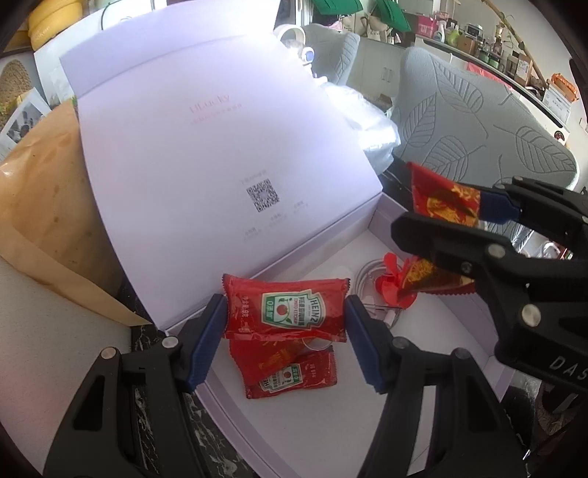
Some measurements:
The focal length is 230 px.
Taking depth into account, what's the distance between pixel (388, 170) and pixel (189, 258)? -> approx. 309 millimeters
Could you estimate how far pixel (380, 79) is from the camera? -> approx. 1635 millimeters
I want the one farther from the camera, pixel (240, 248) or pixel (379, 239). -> pixel (379, 239)
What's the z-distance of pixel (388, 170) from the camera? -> approx. 317 millimeters
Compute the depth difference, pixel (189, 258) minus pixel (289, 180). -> approx. -28 millimeters
